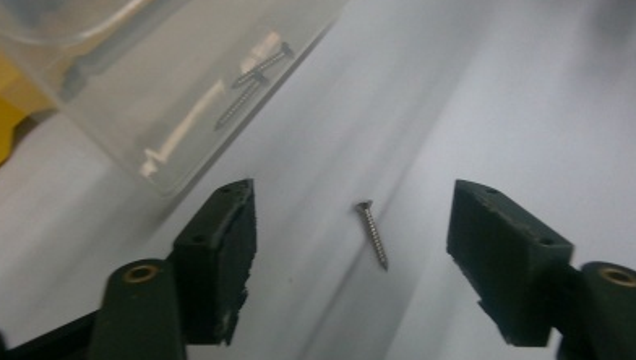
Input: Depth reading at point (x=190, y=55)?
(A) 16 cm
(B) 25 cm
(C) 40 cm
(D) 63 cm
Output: (A)
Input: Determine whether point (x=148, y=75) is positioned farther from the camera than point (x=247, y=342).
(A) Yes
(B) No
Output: (A)
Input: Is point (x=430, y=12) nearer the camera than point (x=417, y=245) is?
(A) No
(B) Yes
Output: (A)
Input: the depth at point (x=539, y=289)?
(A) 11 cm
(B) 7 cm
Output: (B)
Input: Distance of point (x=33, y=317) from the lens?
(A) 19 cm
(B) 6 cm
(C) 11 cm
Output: (C)
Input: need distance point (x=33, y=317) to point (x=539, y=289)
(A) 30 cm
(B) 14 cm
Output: (B)
